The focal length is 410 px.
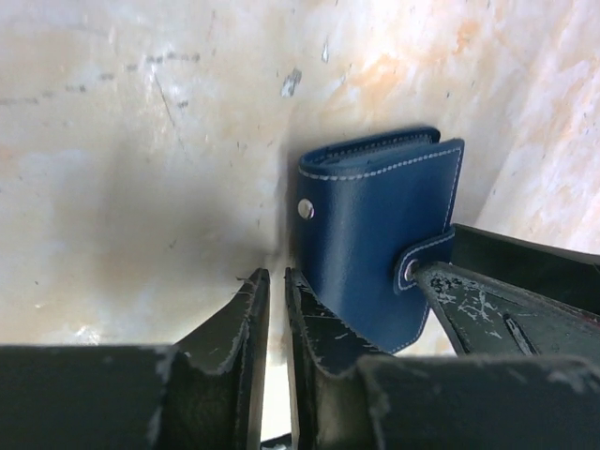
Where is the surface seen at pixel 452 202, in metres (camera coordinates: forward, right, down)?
(0.176, 0.064, -0.009)

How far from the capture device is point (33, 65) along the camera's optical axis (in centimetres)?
8.1

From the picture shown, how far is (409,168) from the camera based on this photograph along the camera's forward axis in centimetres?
14.9

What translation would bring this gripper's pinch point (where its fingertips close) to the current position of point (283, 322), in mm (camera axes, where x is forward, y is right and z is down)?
(24, 3, 22)

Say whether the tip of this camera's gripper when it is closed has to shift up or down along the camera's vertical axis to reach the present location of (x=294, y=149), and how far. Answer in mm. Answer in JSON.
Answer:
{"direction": "up", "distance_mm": 44}

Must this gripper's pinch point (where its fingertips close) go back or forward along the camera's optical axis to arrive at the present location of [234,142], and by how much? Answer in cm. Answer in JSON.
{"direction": "back", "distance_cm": 3.0}

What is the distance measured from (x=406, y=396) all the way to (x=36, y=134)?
0.093 metres

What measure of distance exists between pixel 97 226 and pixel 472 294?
0.133 metres

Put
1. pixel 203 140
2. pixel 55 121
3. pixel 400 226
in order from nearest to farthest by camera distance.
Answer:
pixel 55 121 < pixel 203 140 < pixel 400 226

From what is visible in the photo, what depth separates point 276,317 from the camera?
168mm

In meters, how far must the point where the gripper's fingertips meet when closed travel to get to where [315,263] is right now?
0.016

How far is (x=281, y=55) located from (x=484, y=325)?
0.400ft

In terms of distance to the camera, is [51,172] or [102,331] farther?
[102,331]

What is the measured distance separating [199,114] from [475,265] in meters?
0.161

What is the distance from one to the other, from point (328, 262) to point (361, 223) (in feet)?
0.059

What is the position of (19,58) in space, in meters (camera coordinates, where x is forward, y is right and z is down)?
(0.079, -0.058, -0.034)

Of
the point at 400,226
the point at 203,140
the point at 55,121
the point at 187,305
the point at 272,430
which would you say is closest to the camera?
the point at 55,121

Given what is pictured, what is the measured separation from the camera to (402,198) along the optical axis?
0.153 meters

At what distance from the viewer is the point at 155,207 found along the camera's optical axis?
11.2 centimetres

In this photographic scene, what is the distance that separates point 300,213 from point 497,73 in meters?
0.120

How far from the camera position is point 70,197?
9.7 centimetres

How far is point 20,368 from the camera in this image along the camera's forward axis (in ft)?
0.102

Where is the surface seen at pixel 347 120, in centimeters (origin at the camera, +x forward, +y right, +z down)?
(14.3, 1.6, -3.7)

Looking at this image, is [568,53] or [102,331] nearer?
[102,331]

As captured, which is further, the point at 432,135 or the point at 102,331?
the point at 432,135

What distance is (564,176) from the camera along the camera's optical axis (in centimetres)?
29.7

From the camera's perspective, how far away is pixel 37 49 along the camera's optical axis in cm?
8.0
